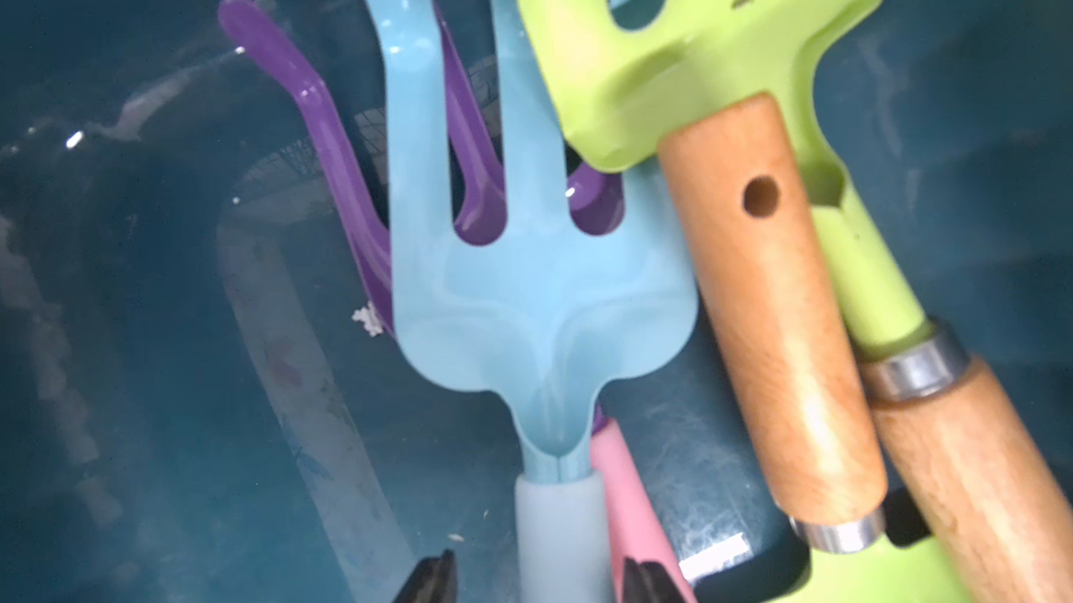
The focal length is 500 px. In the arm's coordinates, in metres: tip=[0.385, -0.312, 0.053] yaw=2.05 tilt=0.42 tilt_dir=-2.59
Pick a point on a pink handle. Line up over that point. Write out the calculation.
Pink handle: pixel (633, 527)
Going straight down, the gripper lands at: (535, 579)
Gap right in the image ≈ 0.022 m
Gap up in the image ≈ 0.001 m
Image right, in the arm's axes = (cos(yaw), sin(yaw)) = (cos(2.05), sin(2.05)) = (-0.461, 0.887)
Image up, in the arm's axes = (-sin(yaw), cos(yaw)) = (-0.887, -0.461)
Move = gap right × image right + gap up × image up = 0.022 × (-0.461, 0.887) + 0.001 × (-0.887, -0.461) = (-0.011, 0.019) m
Target = tip + move = (0.385, -0.312) + (-0.011, 0.019) = (0.374, -0.293) m
Length of the move = √((-0.011)² + 0.019²) = 0.022 m
Lined up before moving (within 0.02 m)? 0.022 ≥ 0.02, so no
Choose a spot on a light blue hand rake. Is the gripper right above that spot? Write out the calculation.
Light blue hand rake: pixel (554, 311)
Going straight down, the gripper lands at: (535, 579)
Gap right in the image ≈ 0.004 m
Gap up in the image ≈ 0.047 m
Image right, in the arm's axes = (cos(yaw), sin(yaw)) = (cos(2.05), sin(2.05)) = (-0.461, 0.887)
Image up, in the arm's axes = (-sin(yaw), cos(yaw)) = (-0.887, -0.461)
Move = gap right × image right + gap up × image up = 0.004 × (-0.461, 0.887) + 0.047 × (-0.887, -0.461) = (-0.044, -0.018) m
Target = tip + move = (0.385, -0.312) + (-0.044, -0.018) = (0.341, -0.330) m
Length of the move = √((-0.044)² + (-0.018)²) = 0.048 m
Lined up (within 0.02 m)? 0.048 ≥ 0.02, so no
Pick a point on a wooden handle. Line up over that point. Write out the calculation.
Wooden handle: pixel (728, 160)
Going straight down, the gripper lands at: (535, 579)
Gap right in the image ≈ 0.034 m
Gap up in the image ≈ 0.072 m
Image right, in the arm's axes = (cos(yaw), sin(yaw)) = (cos(2.05), sin(2.05)) = (-0.461, 0.887)
Image up, in the arm's axes = (-sin(yaw), cos(yaw)) = (-0.887, -0.461)
Move = gap right × image right + gap up × image up = 0.034 × (-0.461, 0.887) + 0.072 × (-0.887, -0.461) = (-0.080, -0.003) m
Target = tip + move = (0.385, -0.312) + (-0.080, -0.003) = (0.305, -0.315) m
Length of the move = √((-0.080)² + (-0.003)²) = 0.080 m
Lined up before moving (within 0.02 m)? 0.080 ≥ 0.02, so no
